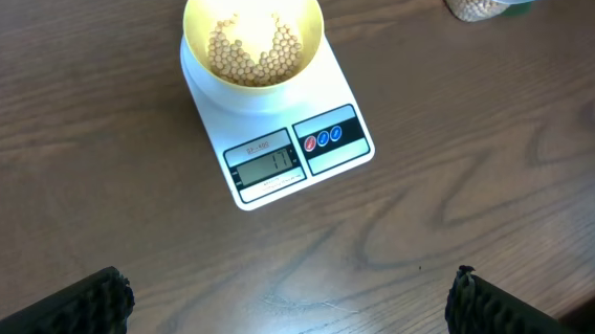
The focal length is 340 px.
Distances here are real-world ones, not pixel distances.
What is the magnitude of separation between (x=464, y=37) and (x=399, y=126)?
0.146 meters

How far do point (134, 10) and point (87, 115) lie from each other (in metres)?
0.126

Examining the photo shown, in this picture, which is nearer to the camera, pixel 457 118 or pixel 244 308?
pixel 244 308

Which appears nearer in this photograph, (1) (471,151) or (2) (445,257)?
(2) (445,257)

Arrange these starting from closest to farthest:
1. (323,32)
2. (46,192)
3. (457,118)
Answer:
1. (323,32)
2. (46,192)
3. (457,118)

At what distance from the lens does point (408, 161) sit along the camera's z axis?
1.215ft

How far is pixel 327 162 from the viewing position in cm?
34.2

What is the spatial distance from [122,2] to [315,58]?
23.9cm

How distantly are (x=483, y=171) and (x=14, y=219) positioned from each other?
0.478 metres

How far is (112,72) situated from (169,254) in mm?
197

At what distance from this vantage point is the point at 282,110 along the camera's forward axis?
336mm

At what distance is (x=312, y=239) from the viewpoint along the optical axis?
13.42 inches

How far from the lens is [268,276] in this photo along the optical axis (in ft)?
1.077

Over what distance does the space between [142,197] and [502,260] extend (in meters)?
0.376

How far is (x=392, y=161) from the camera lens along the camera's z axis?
0.368 meters

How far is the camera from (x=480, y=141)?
0.386 meters

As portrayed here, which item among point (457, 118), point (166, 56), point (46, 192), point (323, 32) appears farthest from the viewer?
point (457, 118)

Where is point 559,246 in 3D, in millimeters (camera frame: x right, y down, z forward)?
(287, 87, 371)

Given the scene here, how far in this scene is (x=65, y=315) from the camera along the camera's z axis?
0.070m

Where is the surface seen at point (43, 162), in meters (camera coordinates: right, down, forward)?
(-0.246, -0.004, 0.324)

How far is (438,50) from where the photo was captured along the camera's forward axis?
0.404 meters

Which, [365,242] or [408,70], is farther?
[408,70]

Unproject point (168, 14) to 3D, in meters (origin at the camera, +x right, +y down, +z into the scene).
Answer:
(-0.142, -0.167, 0.371)
